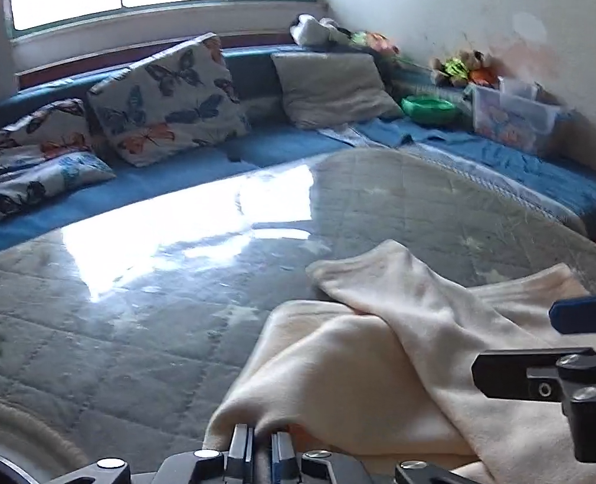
Next, the distance between the point at (14, 117) and the cream garment at (382, 362). Answer in cm. Roughly is fine. Number only.

180

What's the distance from my viewpoint to the cream garment at (382, 362)? Answer in cm. Roughly is fine. Number only.

20

how far past the point at (24, 257) is the point at (14, 117), depth-wise
Answer in cm. Roughly is fine. Number only.

111

How far does the point at (359, 221) sit from the point at (335, 409)? Answer in cm. Roughly is fine. Number only.

24

From where the camera sits, does the point at (92, 290) lie nearer than the point at (19, 404)? (yes/no)

No

Of the two, the point at (53, 460) and the point at (359, 221), which is closest to the camera?

point at (53, 460)

